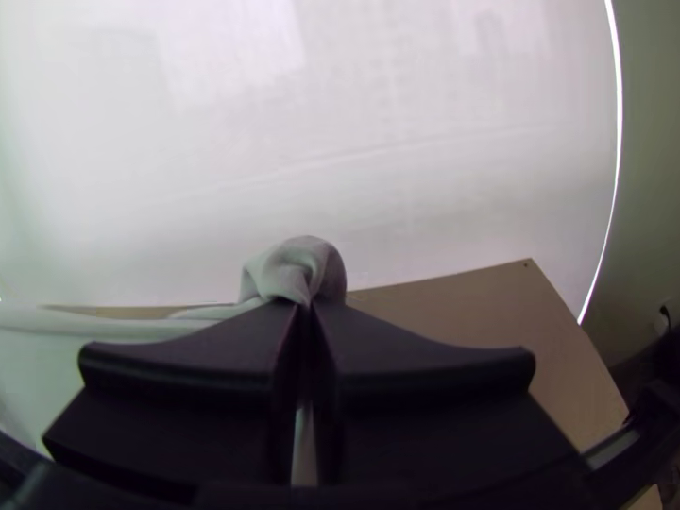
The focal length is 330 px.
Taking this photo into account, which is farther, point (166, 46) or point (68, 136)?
point (68, 136)

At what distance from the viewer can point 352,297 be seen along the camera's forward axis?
54.4 cm

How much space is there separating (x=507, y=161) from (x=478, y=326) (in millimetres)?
272

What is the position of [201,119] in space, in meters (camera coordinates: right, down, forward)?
(-0.212, -0.207, 0.437)

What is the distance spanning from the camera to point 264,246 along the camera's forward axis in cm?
54.9

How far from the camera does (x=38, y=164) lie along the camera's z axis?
44.7cm

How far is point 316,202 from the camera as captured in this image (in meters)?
0.510

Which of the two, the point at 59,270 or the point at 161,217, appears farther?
the point at 59,270

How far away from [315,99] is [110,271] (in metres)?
0.558

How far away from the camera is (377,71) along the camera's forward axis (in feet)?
1.342

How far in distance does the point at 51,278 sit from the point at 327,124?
0.793 meters

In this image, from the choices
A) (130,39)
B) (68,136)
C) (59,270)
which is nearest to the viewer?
(130,39)

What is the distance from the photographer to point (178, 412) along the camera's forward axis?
0.039 meters

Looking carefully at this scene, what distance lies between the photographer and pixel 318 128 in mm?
452

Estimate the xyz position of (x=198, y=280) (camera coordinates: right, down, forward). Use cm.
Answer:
(-27.0, 5.5, 58.5)

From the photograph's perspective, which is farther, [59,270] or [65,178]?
[59,270]

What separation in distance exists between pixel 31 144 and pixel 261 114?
21.13 inches

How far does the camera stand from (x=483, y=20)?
0.363 meters

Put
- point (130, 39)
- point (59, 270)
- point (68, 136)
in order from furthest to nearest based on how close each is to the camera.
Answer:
1. point (59, 270)
2. point (68, 136)
3. point (130, 39)

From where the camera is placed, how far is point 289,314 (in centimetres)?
8.1

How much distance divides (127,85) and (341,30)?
36.0cm

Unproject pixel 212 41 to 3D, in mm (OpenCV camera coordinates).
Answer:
(-182, -312, 374)

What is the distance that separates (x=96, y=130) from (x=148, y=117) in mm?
124
